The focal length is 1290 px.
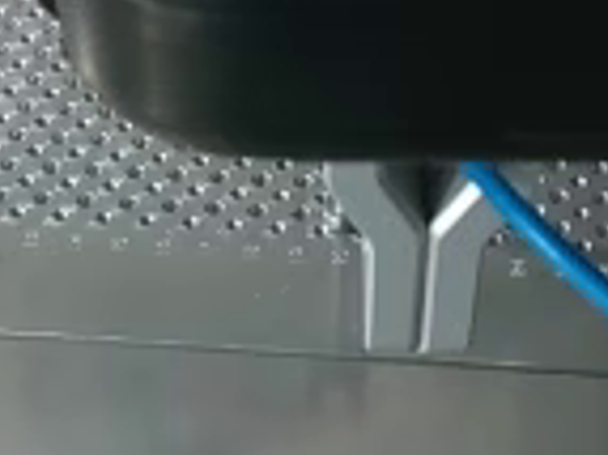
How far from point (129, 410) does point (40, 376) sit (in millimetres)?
41

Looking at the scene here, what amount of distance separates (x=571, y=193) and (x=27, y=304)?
0.833 feet

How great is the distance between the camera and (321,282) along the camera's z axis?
56.8cm

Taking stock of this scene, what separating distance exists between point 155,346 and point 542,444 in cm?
16.5

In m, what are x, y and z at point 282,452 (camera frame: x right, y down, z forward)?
(-0.008, 0.089, 0.509)

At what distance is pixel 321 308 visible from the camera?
0.558m

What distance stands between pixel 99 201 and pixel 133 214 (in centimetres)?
1.8

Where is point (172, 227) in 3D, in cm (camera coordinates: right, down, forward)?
(-6.0, 0.0, 58.9)

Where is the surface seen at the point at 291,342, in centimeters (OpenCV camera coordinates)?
(-0.5, 4.9, 54.6)

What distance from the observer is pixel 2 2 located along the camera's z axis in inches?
27.33

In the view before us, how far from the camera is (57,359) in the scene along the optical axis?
53.8 cm

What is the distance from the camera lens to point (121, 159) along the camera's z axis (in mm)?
618

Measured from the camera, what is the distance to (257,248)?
22.83 inches

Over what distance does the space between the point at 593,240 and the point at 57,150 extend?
0.837 ft

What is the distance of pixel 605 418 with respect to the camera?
1.707 ft

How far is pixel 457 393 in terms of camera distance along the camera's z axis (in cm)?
52.9

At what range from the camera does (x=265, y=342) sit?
21.49 inches

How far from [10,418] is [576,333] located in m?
0.238
